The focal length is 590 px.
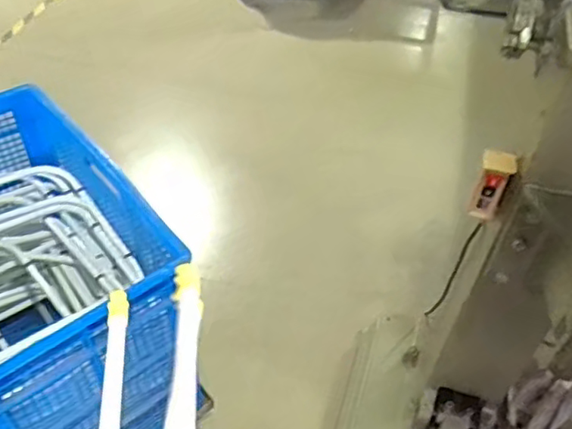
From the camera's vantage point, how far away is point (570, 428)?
1629mm

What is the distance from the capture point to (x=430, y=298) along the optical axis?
187.9 cm

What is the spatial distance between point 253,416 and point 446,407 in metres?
0.493

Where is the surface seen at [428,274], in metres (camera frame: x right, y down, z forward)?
(0.465, 0.196, 1.919)

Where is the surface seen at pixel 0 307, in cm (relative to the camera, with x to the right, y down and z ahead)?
(-72.1, 23.6, 148.6)

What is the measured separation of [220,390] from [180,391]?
1.078 meters

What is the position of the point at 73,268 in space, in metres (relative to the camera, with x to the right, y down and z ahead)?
(-0.514, 0.131, 1.421)

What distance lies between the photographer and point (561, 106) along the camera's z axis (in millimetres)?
793

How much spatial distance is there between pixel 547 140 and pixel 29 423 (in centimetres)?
94.5

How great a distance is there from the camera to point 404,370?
1.529 m

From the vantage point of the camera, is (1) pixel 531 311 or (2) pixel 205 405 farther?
(2) pixel 205 405

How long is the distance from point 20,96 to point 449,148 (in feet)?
5.634

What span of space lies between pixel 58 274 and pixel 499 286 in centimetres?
100.1

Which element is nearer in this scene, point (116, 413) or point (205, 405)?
point (116, 413)

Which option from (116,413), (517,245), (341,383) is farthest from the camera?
(341,383)

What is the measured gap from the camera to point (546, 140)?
842 mm

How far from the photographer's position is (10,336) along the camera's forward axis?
4.924 ft

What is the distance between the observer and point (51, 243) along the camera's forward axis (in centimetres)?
142.8

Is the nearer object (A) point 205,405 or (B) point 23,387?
(B) point 23,387

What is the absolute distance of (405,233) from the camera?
211.0 centimetres

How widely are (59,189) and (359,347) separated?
927 mm

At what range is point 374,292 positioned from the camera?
1987 mm

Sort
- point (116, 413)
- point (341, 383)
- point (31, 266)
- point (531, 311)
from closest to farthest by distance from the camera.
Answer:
1. point (116, 413)
2. point (531, 311)
3. point (31, 266)
4. point (341, 383)
